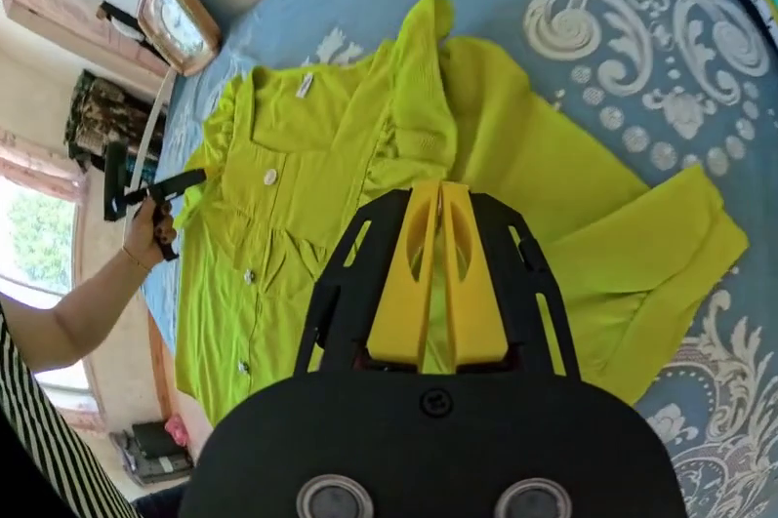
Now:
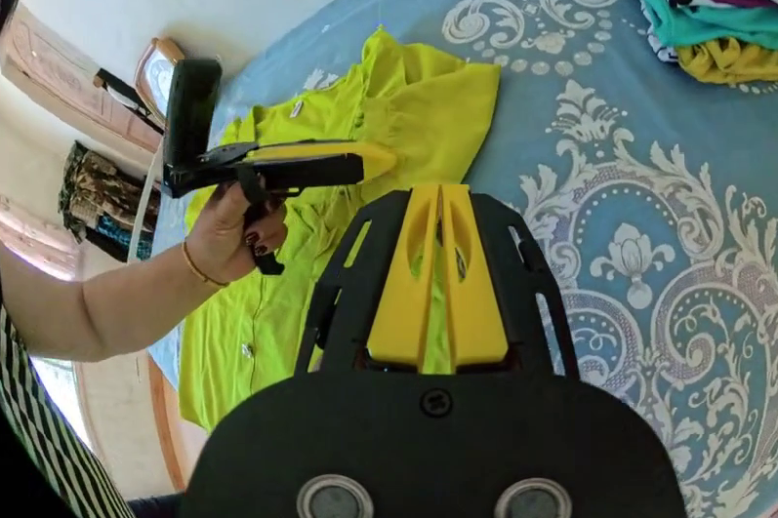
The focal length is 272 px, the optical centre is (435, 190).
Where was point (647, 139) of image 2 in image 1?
[741, 312]
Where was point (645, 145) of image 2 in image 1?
[735, 321]
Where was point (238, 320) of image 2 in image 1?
[233, 327]
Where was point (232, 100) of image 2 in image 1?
[239, 43]
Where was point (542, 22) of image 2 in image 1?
[675, 69]
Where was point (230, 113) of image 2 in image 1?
[235, 61]
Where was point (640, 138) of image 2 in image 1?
[735, 309]
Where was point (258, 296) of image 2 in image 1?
[253, 316]
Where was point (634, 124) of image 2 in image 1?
[738, 289]
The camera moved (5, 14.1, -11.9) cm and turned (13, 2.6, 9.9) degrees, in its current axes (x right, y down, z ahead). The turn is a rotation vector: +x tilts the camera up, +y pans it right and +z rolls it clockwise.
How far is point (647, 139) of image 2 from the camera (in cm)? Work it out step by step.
In image 1: (741, 312)
Lens distortion: too large to triangulate
Depth ≈ 23.5 cm
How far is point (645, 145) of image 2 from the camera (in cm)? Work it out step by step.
In image 1: (735, 321)
Lens distortion: too large to triangulate
Depth ≈ 23.5 cm
